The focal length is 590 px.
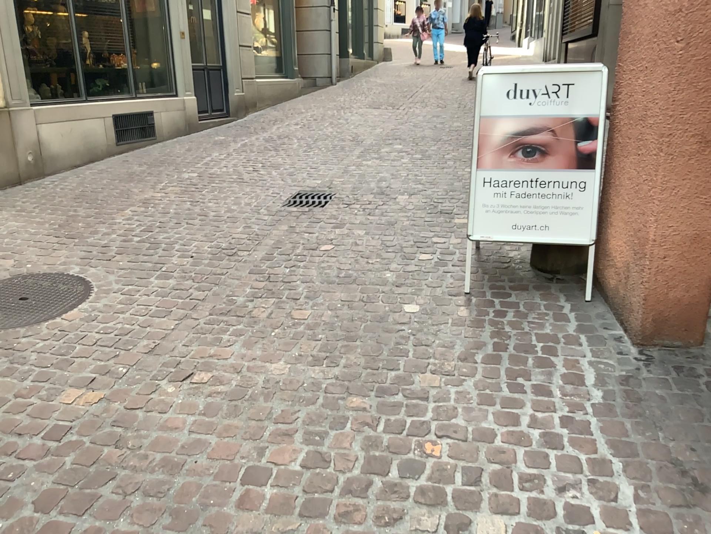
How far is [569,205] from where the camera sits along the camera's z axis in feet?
9.77

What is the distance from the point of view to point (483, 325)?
2818mm

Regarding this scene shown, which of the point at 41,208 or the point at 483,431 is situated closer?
the point at 483,431

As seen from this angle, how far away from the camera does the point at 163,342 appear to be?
2.86 m

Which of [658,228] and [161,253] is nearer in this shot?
[658,228]

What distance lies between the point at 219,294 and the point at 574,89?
215 centimetres

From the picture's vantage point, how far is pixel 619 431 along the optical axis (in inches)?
82.0

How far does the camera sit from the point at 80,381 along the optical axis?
2.57 metres

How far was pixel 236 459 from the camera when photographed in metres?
2.07

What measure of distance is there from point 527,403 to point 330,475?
813 mm

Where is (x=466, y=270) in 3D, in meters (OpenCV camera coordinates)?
(0.68, 0.01, 3.45)

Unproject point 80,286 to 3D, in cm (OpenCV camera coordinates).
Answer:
(-157, 11, 346)

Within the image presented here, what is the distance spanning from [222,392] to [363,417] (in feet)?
2.03

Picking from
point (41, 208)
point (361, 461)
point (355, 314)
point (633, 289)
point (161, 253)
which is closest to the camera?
point (361, 461)

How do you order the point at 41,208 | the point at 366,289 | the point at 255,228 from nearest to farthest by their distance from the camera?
the point at 366,289 < the point at 255,228 < the point at 41,208

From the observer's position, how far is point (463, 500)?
1823 millimetres

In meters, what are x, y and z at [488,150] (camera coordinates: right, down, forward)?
(0.72, -0.60, 3.07)

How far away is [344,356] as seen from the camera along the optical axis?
264cm

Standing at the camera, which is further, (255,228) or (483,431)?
(255,228)

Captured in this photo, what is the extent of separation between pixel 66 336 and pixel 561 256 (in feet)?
8.72

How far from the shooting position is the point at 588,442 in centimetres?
204

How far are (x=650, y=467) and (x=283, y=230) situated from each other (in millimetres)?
2909

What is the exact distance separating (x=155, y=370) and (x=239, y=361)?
368 millimetres
